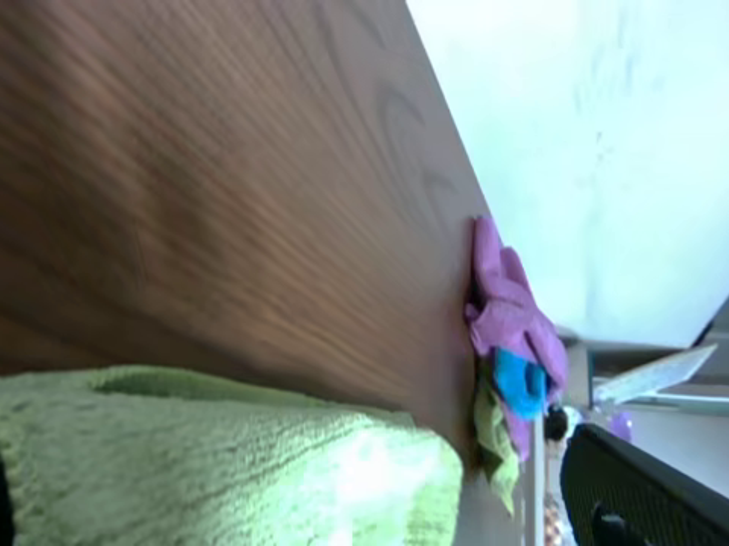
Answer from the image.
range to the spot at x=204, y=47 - 0.158 meters.
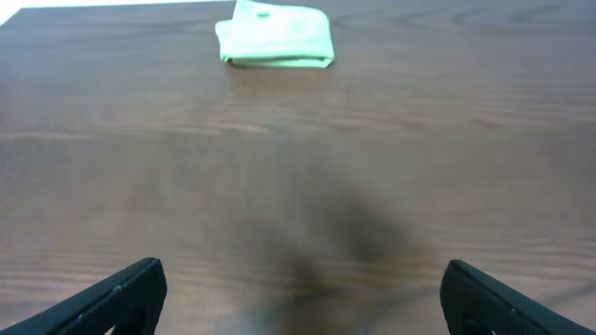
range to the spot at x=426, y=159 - 0.324 meters.
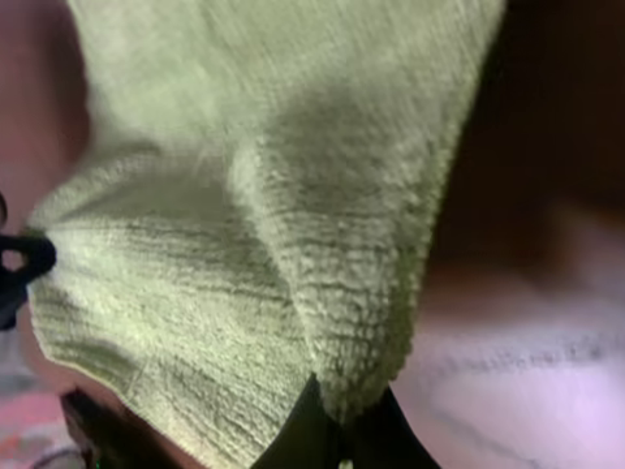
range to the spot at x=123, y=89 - 0.272 meters.
